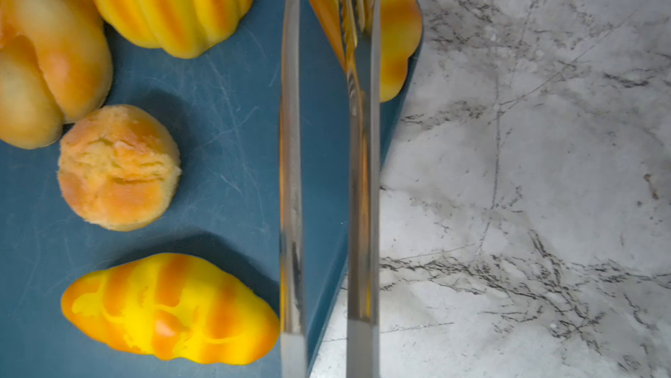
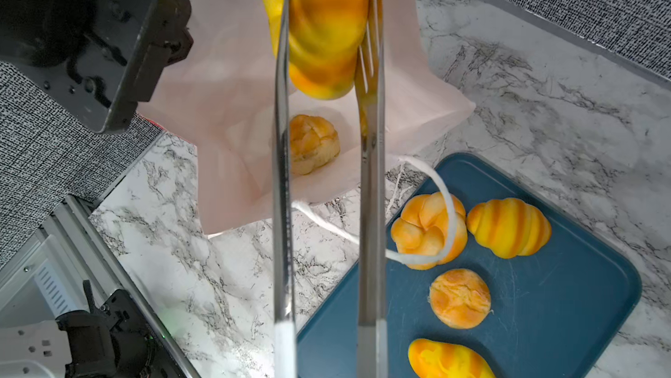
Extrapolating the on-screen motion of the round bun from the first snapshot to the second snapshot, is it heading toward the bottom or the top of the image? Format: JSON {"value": "the bottom"}
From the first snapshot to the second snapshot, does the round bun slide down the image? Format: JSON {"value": "yes"}
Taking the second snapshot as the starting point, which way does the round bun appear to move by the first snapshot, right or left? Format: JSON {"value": "left"}
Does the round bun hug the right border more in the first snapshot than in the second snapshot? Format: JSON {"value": "no"}
